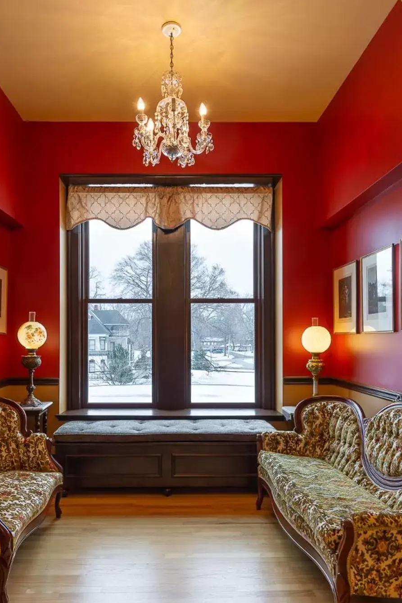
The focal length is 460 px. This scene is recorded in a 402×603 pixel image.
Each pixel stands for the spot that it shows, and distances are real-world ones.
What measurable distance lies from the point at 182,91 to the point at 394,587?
4094mm

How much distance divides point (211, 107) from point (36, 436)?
11.6 ft

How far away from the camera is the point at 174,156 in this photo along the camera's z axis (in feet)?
10.6

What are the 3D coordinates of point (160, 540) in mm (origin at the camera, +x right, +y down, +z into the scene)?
(-297, 1750, 3253)

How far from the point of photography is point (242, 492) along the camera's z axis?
4330mm

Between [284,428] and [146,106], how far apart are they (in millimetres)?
3544

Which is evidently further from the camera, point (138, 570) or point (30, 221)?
point (30, 221)

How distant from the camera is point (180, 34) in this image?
12.0ft

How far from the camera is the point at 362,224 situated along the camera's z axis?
4.32m

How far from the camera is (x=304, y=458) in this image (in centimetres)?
387

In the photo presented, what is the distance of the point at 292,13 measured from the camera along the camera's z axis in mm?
3495

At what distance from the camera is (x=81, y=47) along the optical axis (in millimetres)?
3749

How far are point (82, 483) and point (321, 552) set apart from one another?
2515 mm

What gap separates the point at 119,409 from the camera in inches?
202

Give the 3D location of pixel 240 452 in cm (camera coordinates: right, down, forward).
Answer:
(37, 143, 432)

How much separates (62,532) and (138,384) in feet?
7.04

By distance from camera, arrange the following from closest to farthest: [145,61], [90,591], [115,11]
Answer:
[90,591] < [115,11] < [145,61]

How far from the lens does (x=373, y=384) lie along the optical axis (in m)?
3.96

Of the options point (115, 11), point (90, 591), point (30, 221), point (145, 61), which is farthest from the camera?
point (30, 221)

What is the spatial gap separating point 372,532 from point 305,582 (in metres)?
0.79

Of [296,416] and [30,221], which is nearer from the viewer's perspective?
[296,416]

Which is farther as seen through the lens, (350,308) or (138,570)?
(350,308)

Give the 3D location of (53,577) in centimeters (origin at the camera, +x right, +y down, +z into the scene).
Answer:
(-91, 170, 268)
